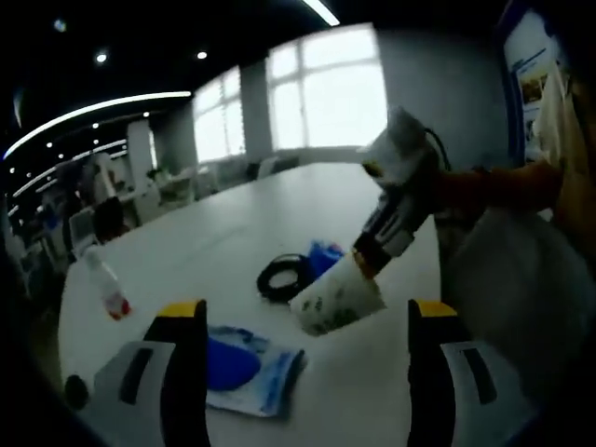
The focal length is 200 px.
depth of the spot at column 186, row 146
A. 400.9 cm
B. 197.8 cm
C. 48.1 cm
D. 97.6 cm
A
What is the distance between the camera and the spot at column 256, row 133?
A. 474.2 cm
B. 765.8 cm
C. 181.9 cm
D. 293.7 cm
D
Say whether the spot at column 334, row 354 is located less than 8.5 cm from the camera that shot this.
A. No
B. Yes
A
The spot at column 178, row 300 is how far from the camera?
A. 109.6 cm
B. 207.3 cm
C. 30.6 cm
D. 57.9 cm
C
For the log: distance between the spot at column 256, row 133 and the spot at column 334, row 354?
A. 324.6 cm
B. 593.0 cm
A
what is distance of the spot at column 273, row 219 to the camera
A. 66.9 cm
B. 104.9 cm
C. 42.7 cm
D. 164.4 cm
A
